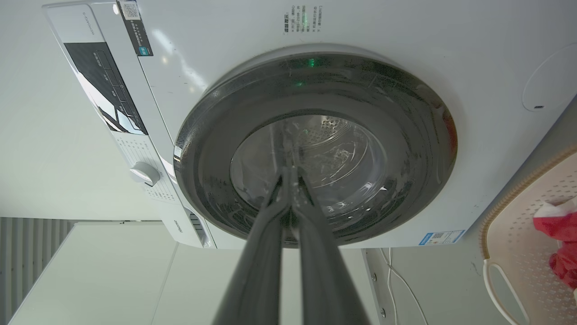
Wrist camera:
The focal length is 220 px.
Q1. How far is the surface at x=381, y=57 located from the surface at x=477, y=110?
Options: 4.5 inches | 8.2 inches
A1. 8.2 inches

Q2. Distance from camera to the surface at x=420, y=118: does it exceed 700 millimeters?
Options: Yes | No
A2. No

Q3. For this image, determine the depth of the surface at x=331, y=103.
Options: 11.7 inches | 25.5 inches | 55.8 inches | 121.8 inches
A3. 11.7 inches

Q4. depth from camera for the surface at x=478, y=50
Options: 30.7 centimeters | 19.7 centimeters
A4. 30.7 centimeters

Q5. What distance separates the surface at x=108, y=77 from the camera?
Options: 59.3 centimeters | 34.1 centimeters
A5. 34.1 centimeters

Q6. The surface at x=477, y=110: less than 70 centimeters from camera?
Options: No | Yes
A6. Yes

